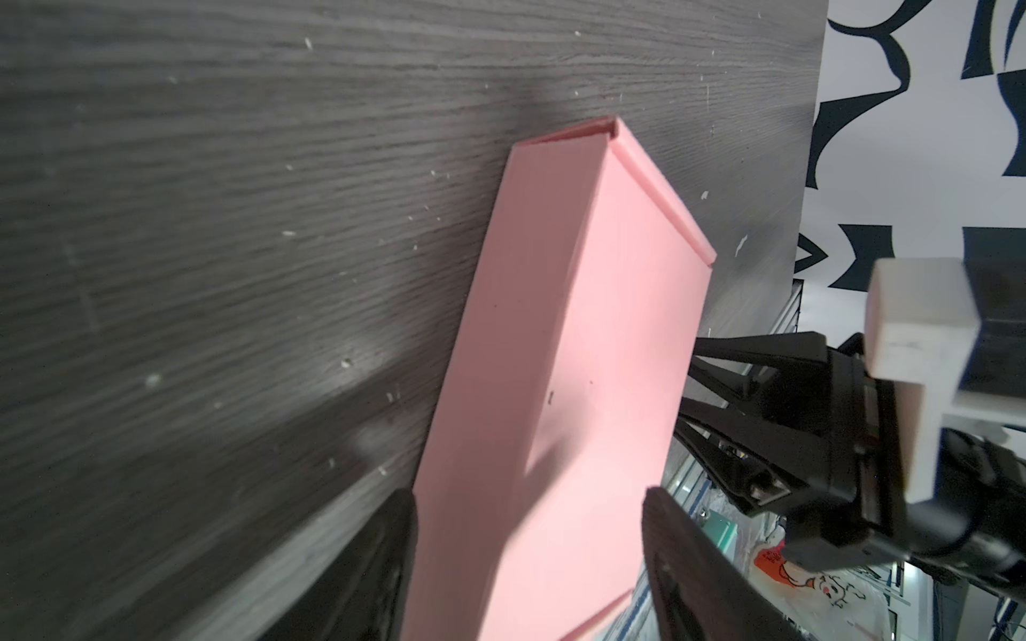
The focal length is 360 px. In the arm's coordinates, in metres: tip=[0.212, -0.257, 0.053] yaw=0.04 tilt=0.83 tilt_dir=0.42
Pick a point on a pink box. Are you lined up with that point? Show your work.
Pink box: at (583, 333)
Where the gripper would land, going straight down: (523, 511)
Gap right in the image ~ 0.018 m
Gap up in the image ~ 0.042 m
Image right, in the arm's axes = (cos(yaw), sin(yaw)) = (cos(0.04), sin(0.04)) = (0.999, 0.040)
Image up, in the arm's axes = (-sin(yaw), cos(yaw)) = (-0.040, 0.999)
Move = gap right * image right + gap up * image up = 0.018 * (0.999, 0.040) + 0.042 * (-0.040, 0.999) = (0.016, 0.043) m
New position = tip + move = (0.212, -0.257) + (0.016, 0.043) = (0.228, -0.214) m
Length of the move = sqrt(0.016**2 + 0.043**2) = 0.046 m
Lined up (within 0.02 m)? 0.046 >= 0.02, so no
